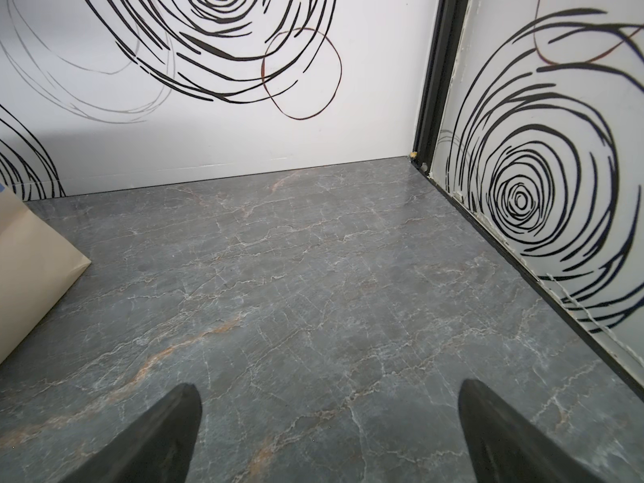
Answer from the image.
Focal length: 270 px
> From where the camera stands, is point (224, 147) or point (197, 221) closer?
point (197, 221)
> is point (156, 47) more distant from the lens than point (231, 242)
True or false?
true
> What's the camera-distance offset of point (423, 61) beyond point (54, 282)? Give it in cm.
approx. 17.6 cm
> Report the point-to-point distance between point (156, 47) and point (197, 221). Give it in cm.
approx. 23.8 cm
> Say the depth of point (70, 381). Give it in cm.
approx. 20.8 cm
